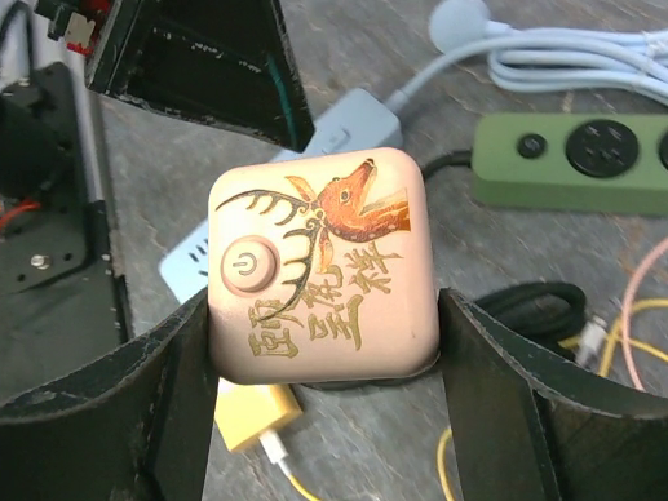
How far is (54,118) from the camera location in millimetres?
407

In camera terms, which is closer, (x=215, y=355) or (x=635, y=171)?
(x=215, y=355)

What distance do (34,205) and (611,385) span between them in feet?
1.337

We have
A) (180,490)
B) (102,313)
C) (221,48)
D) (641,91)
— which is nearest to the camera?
(180,490)

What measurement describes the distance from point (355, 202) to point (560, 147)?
19.4cm

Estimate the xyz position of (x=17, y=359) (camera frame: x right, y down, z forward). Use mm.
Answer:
(-221, 76, 354)

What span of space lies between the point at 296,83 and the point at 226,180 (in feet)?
0.232

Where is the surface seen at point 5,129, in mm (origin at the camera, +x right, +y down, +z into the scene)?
(-221, -81, 337)

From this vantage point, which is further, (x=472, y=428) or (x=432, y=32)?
(x=432, y=32)

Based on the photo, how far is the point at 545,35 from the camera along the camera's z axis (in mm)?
294

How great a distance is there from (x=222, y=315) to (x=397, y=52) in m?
0.287

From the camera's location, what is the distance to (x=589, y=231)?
281 millimetres

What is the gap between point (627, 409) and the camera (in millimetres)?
68

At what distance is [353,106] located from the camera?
315 mm

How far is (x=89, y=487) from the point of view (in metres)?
0.066

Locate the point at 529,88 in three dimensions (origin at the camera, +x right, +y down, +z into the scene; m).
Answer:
(0.120, -0.100, 0.305)

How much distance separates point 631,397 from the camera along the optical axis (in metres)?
0.075

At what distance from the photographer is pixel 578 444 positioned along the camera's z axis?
64 mm

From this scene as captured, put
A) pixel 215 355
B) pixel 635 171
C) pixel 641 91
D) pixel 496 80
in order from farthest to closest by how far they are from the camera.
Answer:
pixel 496 80, pixel 641 91, pixel 635 171, pixel 215 355

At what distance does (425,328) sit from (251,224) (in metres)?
0.049

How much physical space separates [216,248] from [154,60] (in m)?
0.072

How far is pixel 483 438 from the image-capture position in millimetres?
105
